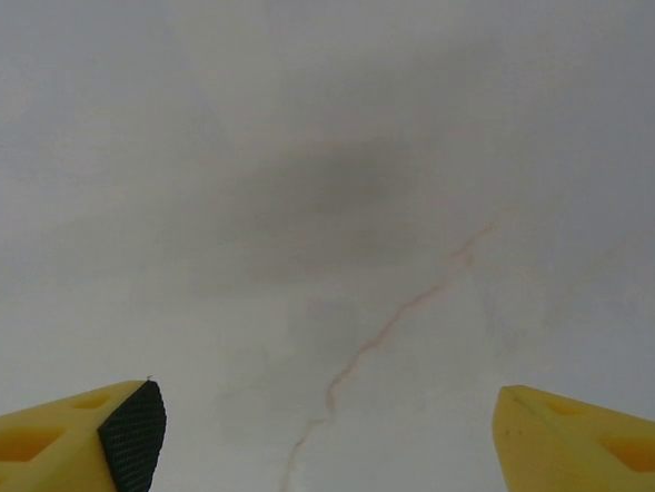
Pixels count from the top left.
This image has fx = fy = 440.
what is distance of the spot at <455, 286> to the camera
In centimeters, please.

The spot at <455, 286> lies at roughly 18.1 cm from the camera.

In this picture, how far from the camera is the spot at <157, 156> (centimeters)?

The spot at <157, 156> appears at a camera distance of 19.0 cm.

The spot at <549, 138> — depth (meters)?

The camera is separated from the spot at <549, 138> by 0.192 m.

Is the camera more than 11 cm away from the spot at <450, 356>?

Yes.

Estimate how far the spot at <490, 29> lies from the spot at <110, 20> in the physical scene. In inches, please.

Straight-line distance, the spot at <110, 20> to the spot at <490, 29>: 7.0 in.

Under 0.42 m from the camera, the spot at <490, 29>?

Yes.

